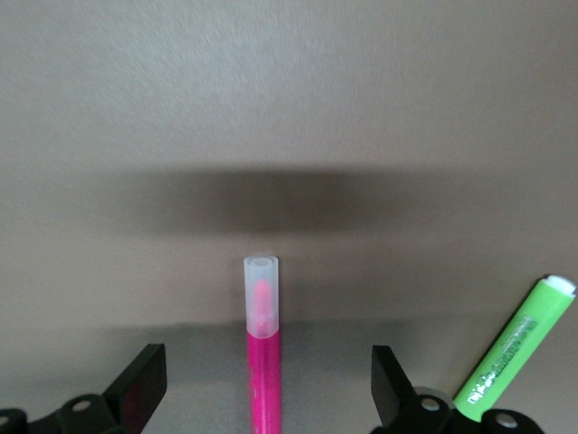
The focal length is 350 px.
lateral gap from the jaws to the pink marker at (263, 357) - left 3 mm
wrist-cam vertical offset from the gripper axis to the pink marker at (263, 357) - down 3 mm
depth at the pink marker at (263, 357) - 167 mm
